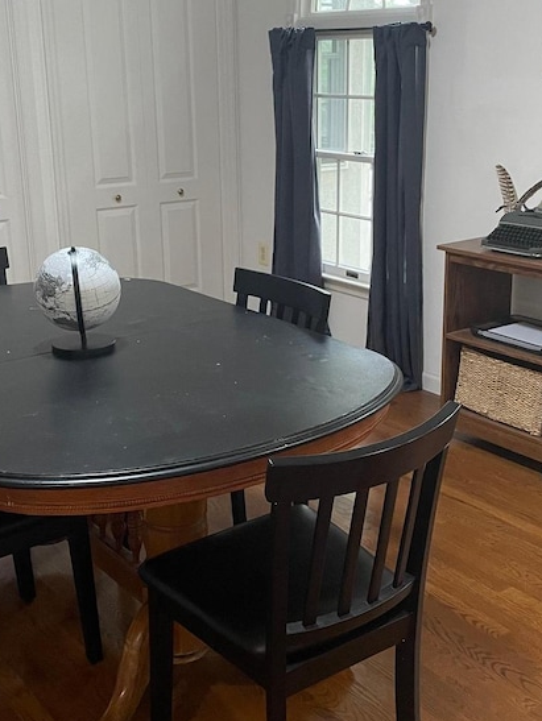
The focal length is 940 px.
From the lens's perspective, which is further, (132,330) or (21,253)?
(21,253)

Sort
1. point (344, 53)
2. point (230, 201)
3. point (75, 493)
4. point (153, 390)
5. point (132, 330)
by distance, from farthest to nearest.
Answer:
point (230, 201)
point (344, 53)
point (132, 330)
point (153, 390)
point (75, 493)

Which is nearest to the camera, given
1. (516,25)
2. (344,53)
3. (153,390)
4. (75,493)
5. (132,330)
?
(75,493)

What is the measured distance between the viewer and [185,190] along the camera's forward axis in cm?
509

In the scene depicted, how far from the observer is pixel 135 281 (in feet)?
11.0

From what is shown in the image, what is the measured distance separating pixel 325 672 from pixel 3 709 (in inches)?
35.1

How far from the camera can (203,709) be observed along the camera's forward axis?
2250 mm

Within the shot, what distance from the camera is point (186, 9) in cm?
488

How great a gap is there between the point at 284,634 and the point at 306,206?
10.6 ft

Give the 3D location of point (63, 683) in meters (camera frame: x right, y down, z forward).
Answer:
(-0.51, 0.79, 2.34)

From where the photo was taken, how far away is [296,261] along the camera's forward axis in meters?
4.77

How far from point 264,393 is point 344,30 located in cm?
277

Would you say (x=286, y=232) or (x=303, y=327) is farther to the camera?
(x=286, y=232)

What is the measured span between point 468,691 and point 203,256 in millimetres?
3380

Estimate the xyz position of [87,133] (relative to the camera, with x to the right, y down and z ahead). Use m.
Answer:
(-0.91, -1.12, 4.69)

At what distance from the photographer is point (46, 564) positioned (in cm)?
291

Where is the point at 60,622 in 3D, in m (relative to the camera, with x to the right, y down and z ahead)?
(-0.57, 0.71, 2.60)

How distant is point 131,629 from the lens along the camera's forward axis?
2182 mm

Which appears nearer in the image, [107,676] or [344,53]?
[107,676]

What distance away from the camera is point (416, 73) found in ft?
13.0

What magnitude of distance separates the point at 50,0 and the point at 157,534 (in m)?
3.07

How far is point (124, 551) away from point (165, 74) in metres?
3.03

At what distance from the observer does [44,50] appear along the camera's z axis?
176 inches
